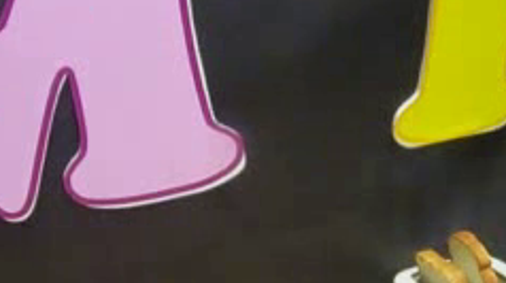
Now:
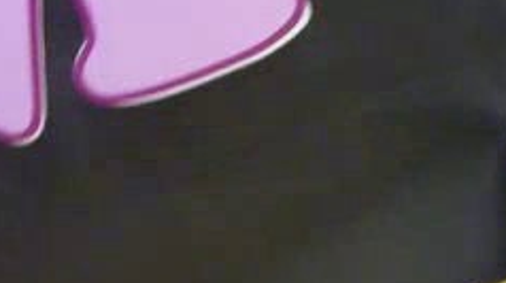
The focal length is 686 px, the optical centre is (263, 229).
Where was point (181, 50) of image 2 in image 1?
[146, 174]
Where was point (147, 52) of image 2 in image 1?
[121, 171]
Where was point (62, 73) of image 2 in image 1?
[55, 174]
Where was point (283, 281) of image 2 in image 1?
out of view
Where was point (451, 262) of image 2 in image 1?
out of view
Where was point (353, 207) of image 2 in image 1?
out of view
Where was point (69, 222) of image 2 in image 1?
out of view
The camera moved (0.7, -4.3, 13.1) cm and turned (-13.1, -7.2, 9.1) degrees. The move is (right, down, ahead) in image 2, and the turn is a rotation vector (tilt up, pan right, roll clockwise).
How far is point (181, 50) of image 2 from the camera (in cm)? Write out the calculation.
In image 1: (146, 174)
Lens distortion: too large to triangulate
Depth by eye ≈ 41.0 cm
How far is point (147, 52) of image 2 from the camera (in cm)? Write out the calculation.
In image 1: (121, 171)
Lens distortion: too large to triangulate
Depth by eye ≈ 40.5 cm
